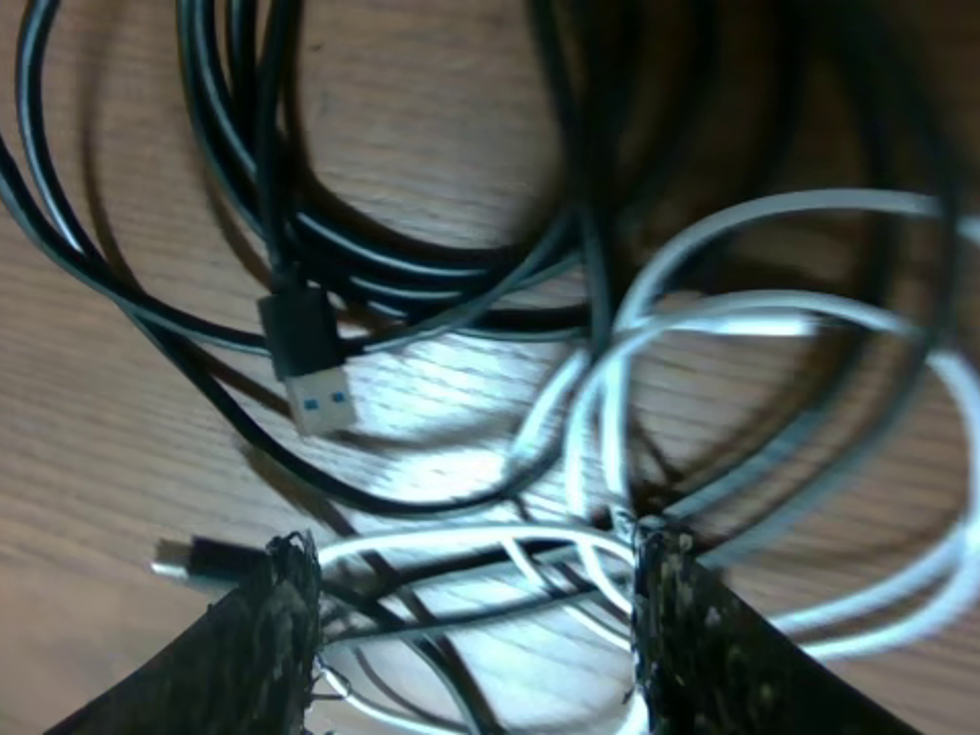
What's the biggest dimension of the plug at <301, 333> (centimetres)? Number only.
3.1
Before the grasp: does the plug at <301, 333> fit within a 3cm grip aperture? Answer yes or no.
Yes
For this image, determine the depth of the plug at <301, 333>. In centimetres, please. Number only.
13.5
